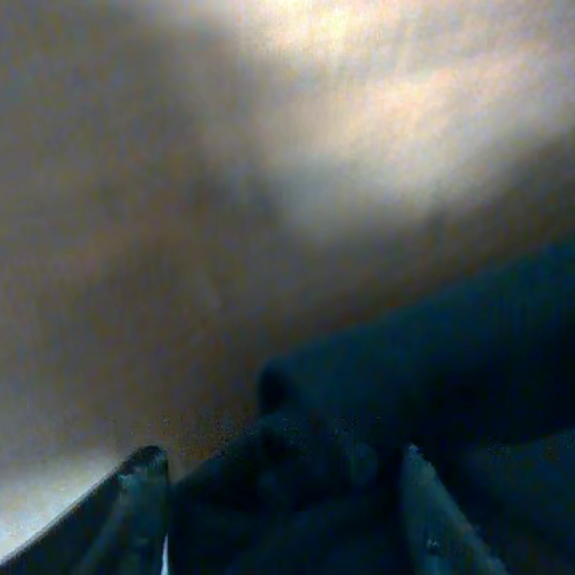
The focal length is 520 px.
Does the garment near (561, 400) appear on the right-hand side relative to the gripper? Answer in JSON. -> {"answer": true}
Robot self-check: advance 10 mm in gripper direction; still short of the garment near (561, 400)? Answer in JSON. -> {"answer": true}
